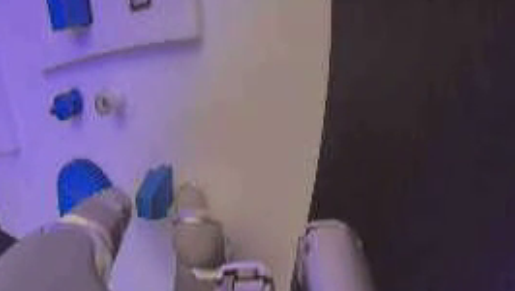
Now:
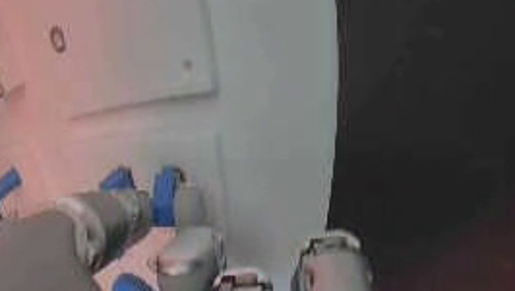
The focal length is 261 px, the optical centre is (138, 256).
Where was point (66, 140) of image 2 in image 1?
out of view
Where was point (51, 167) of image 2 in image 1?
[3, 27]
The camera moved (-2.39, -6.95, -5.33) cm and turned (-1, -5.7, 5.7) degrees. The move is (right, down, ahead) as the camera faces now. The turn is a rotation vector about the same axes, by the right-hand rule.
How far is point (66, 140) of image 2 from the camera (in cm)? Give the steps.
In image 1: out of view, so can't triangulate
Estimated depth ~ 18.4 cm
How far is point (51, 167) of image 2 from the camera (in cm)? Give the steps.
In image 1: (3, 27)
Lens distortion: too large to triangulate
Estimated depth ~ 21.5 cm
